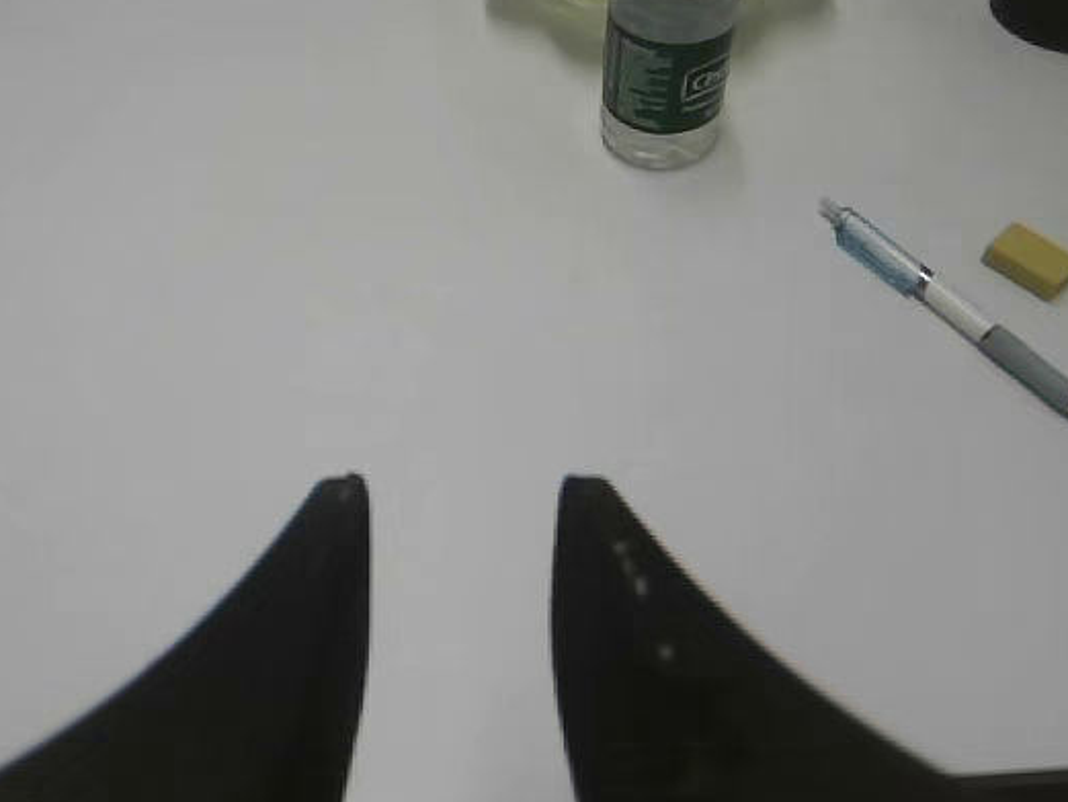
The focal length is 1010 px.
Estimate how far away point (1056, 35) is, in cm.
54.0
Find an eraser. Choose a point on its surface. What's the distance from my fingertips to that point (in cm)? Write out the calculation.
Where the fingertips would meet: at (455, 546), depth ≈ 12.0 cm
Eraser: at (1032, 257), depth ≈ 43.8 cm
Forward = object depth - fingertip depth = 43.8 - 12.0 = 31.8 cm
Right of the fingertips ≈ 25.4 cm
Down from the fingertips ≈ -4.2 cm
Total distance = sqrt(forward^2 + right^2 + down^2) = sqrt(31.8^2 + 25.4^2 + (-4.2)^2) = 40.9 cm
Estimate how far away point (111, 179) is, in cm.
51.9
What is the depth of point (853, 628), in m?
0.348
